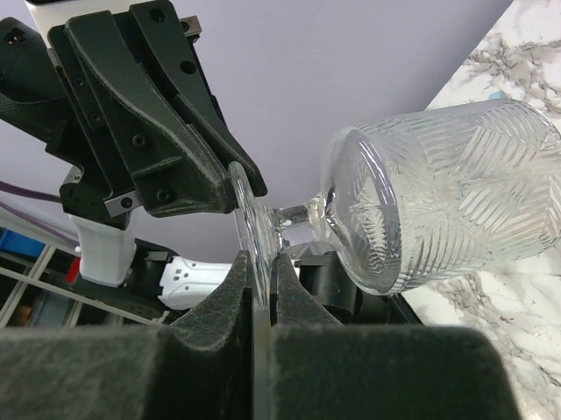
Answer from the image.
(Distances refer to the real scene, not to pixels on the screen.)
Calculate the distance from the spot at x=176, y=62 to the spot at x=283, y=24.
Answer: Around 18.6 inches, point to point.
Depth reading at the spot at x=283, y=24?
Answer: Depth: 23.3 inches.
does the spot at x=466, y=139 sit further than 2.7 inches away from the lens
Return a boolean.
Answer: true
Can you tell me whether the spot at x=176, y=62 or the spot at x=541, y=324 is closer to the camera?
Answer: The spot at x=176, y=62 is in front.
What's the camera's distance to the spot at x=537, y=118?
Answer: I'd say 5.1 inches.
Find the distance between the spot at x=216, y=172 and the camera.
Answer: Looks like 5.7 inches.
